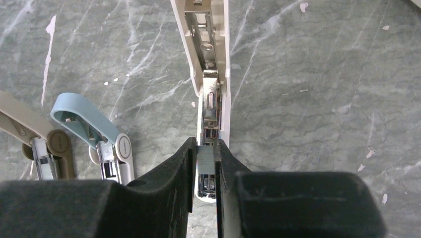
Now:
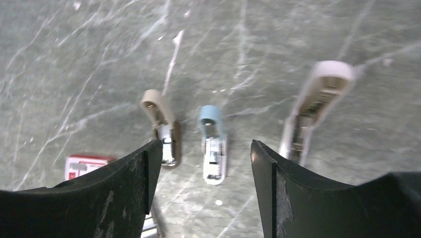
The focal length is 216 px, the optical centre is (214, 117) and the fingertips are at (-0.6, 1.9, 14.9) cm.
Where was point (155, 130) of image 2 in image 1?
[25, 147]
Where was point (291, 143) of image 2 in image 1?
[202, 120]
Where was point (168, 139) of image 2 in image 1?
[46, 156]
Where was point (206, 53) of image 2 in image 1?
[89, 37]
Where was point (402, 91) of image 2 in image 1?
[328, 37]
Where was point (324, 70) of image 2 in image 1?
out of view
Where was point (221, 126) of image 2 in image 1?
[93, 120]
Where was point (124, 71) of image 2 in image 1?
out of view
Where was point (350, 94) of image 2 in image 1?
[269, 53]
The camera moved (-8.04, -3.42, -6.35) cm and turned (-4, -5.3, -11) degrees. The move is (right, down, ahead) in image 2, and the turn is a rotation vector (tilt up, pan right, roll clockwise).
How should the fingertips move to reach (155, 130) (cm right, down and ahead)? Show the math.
Match in image 1: (25, 147)
Lens distortion: small
Corrected for the turn = (25, 147) rotated by (4, 5.3, 11) degrees = (57, 98)
Disparity in x = 57 - 155 = -98 px
Pixels from centre = 57 - 214 = -157 px
Depth = (focal length × move right - pixels from centre × move ahead) / disparity = (216 × (-8.04) - (-157) × (-6.35)) / (-98) = (-1736.64 - 996.95) / (-98) = -2733.59 / (-98) = 27.9 cm
Right of the camera = (x - centre x) × depth / focal length = (155 - 214) × 27.9 / 216 = -7.6 cm
Down from the camera = (y - centre y) × depth / focal length = (130 - 117) × 27.9 / 216 = 1.7 cm
From the fingertips = (right, down, depth) - fingertips = (-7.6, 1.7, 27.9) - (-0.6, 1.9, 14.9) = (-7.0, -0.2, 13.0) cm
Would closing now pinch that exact spot? no
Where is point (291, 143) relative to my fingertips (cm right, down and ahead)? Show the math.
Match in image 1: (202, 120)
Lens distortion: small
Corrected for the turn = (202, 120) rotated by (4, 5.3, 11) degrees = (223, 105)
Disparity in x = 223 - 291 = -68 px
Pixels from centre = 223 - 214 = 9 px
Depth = (focal length × move right - pixels from centre × move ahead) / disparity = (216 × (-8.04) - 9 × (-6.35)) / (-68) = (-1736.64 - (-57.15)) / (-68) = -1679.49 / (-68) = 24.7 cm
Right of the camera = (x - centre x) × depth / focal length = (291 - 214) × 24.7 / 216 = 8.8 cm
Down from the camera = (y - centre y) × depth / focal length = (143 - 117) × 24.7 / 216 = 3.0 cm
From the fingertips = (right, down, depth) - fingertips = (8.8, 3.0, 24.7) - (-0.6, 1.9, 14.9) = (9.4, 1.1, 9.8) cm
Would closing now pinch that exact spot? no
